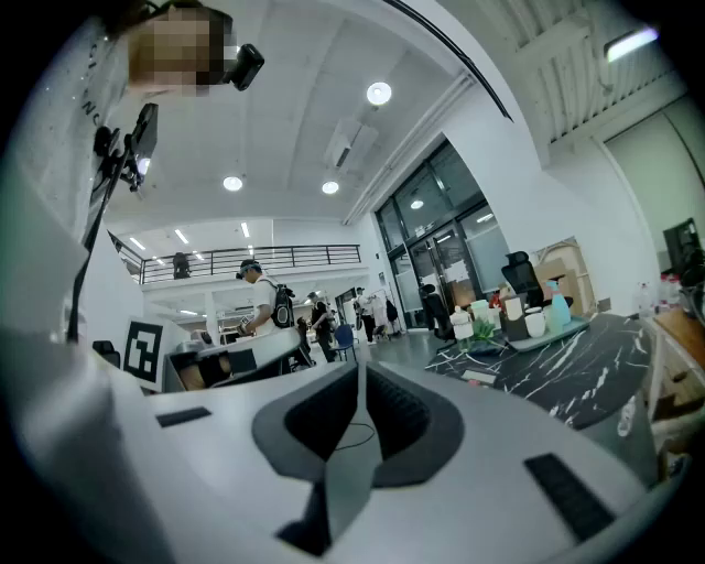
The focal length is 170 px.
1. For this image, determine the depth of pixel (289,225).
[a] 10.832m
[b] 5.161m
b
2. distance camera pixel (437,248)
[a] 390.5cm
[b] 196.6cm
a
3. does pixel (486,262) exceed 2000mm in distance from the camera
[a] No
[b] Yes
b
